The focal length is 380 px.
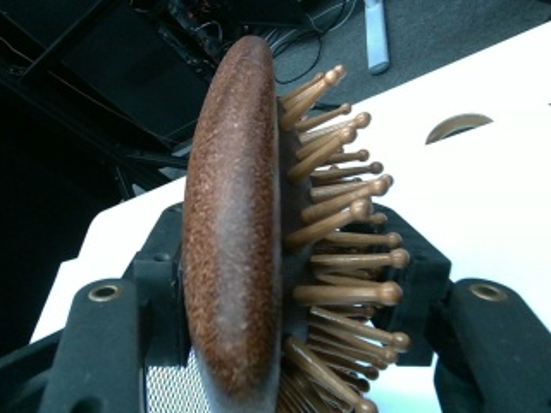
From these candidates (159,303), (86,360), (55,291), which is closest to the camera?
(86,360)

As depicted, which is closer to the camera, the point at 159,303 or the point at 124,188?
the point at 159,303

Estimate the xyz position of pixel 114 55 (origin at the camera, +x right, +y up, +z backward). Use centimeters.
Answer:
(-62.2, 58.2, -139.0)

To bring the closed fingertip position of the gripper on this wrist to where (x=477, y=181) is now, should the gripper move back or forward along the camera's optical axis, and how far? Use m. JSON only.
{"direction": "forward", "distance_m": 0.135}

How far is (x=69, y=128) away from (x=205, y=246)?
153.8cm

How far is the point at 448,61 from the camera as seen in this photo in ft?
3.776

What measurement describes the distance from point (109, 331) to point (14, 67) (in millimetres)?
1521

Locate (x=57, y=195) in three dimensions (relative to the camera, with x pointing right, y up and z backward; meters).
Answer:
(-0.866, 0.044, -1.414)

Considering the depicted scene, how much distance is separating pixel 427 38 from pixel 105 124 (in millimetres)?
1243

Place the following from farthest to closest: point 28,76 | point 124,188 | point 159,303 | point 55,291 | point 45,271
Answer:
point 124,188
point 45,271
point 28,76
point 55,291
point 159,303

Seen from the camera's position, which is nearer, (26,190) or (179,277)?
(179,277)

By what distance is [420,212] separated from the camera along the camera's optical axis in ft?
0.850

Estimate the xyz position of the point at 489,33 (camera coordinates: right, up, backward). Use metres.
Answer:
(0.609, 0.495, -1.117)

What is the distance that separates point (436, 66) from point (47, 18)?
1295mm

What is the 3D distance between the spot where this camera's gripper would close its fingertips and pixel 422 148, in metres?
0.207

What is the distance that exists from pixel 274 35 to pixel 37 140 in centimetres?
117.7

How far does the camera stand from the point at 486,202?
0.238 metres

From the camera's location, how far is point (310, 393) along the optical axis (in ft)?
0.250

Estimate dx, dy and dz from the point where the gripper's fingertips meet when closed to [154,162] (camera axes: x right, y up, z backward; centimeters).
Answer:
(-54.2, 20.2, -151.5)

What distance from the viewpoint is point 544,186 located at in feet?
0.736

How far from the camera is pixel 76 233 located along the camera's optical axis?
1.452m

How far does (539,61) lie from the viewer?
0.953 ft

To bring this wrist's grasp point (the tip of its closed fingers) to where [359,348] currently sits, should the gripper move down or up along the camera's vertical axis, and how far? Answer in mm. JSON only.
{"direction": "down", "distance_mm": 23}

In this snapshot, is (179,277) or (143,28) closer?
(179,277)

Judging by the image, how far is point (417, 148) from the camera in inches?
11.22

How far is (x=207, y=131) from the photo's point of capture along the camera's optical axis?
67 mm

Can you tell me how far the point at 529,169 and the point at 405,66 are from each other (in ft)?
3.722
